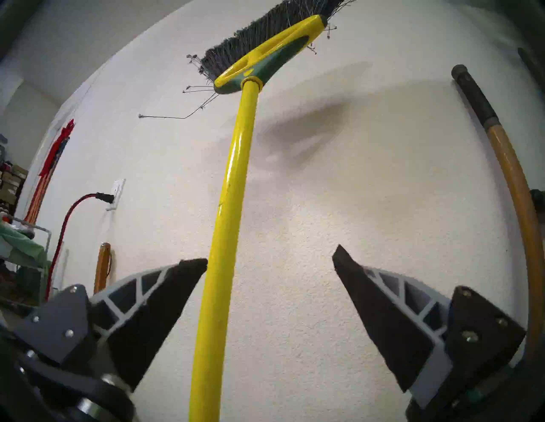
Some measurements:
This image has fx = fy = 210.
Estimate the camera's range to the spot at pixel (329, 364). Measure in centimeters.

28.2 cm

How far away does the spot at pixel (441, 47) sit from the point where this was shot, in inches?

15.8 in

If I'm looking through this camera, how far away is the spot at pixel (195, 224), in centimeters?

47.8 cm

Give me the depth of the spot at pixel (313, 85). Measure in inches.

19.7 in

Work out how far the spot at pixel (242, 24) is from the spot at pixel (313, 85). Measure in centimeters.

64.8 cm

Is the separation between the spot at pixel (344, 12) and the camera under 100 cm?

Yes

